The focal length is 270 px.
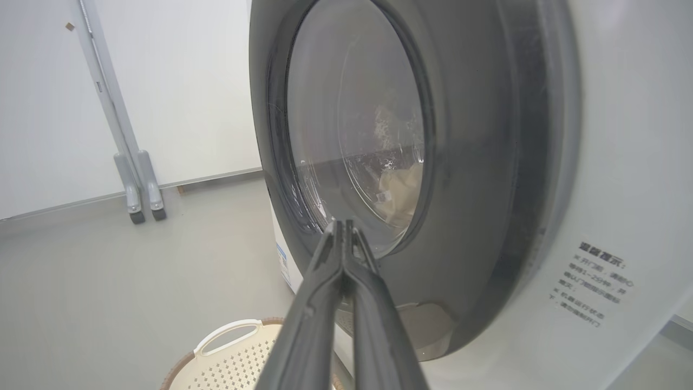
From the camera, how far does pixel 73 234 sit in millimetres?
907

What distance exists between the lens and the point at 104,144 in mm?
1006

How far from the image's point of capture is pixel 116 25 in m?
0.854

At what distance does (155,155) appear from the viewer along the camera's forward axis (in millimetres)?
1083

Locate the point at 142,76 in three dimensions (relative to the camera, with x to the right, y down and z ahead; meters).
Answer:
(-0.730, -0.427, 0.945)

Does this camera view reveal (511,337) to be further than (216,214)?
No

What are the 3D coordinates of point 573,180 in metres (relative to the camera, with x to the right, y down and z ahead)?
(0.120, -0.007, 0.137)

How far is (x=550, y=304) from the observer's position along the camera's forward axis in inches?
6.11

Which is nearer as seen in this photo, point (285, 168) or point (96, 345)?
point (285, 168)

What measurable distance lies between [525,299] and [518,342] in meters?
0.030

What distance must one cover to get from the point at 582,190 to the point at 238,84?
3.883 ft

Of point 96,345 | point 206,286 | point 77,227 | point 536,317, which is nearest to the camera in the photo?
point 536,317

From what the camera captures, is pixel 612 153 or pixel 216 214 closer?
pixel 612 153

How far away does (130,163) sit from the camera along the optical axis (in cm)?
106.8

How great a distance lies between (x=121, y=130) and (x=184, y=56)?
1.227ft

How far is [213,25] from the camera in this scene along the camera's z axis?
0.962m

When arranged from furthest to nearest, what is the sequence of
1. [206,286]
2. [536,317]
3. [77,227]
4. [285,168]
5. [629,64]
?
[77,227] → [206,286] → [285,168] → [536,317] → [629,64]

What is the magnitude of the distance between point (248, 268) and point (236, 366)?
1.318ft

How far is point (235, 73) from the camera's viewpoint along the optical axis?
3.481 feet

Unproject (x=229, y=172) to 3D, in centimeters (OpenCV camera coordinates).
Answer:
(-53.2, -10.0, 123.3)

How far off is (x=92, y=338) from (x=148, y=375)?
184 mm

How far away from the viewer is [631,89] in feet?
0.346

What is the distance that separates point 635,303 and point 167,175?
1.359 meters
